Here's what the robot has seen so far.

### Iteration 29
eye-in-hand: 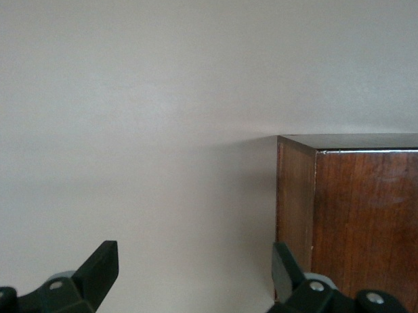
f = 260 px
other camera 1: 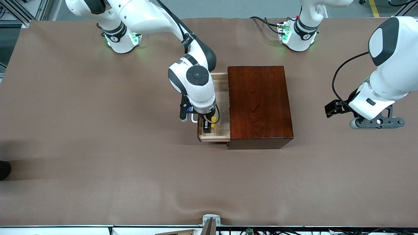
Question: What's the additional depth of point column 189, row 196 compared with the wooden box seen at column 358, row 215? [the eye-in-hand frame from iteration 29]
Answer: about 233mm


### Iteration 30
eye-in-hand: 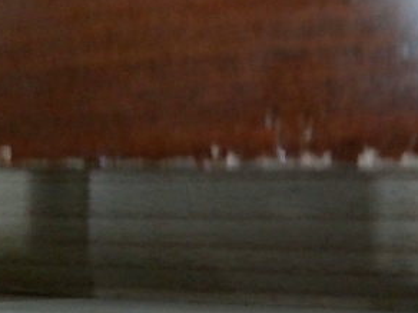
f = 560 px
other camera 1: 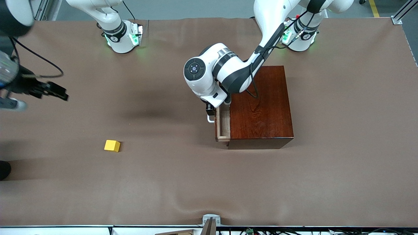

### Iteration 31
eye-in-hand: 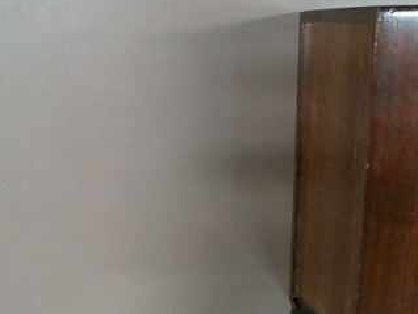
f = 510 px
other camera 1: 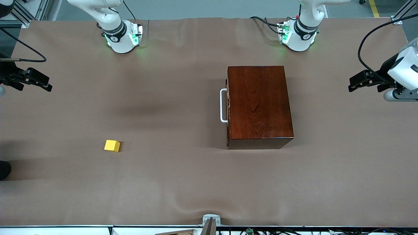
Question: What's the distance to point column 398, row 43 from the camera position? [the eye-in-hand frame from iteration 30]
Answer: about 95mm

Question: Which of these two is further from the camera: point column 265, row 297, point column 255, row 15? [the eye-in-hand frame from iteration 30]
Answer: point column 265, row 297

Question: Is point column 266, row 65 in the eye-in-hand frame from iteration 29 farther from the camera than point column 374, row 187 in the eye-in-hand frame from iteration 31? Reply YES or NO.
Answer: YES

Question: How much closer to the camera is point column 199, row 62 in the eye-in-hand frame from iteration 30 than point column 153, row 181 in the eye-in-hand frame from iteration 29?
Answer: 417mm

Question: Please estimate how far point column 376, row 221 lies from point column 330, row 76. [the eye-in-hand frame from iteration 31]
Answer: about 143mm

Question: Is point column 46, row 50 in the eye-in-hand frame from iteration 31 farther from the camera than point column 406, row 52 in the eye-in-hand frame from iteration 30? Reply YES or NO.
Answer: YES

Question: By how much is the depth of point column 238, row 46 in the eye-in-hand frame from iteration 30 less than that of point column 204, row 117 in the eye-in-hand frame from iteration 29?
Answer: 393mm

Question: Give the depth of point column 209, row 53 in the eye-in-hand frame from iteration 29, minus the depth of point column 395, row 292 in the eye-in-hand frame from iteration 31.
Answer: 67mm

